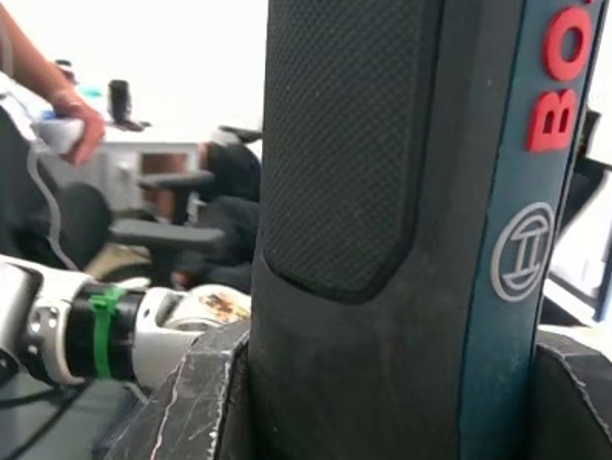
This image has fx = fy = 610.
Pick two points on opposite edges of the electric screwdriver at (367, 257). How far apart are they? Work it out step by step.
Real size ≈ 3.3 cm
Opposite edges: (259, 251), (546, 267)
Apparent size = √((546 − 259)² + (267 − 251)²) = 287 px
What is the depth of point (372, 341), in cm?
6.6
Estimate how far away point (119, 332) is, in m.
0.37
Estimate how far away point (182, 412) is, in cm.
6.8
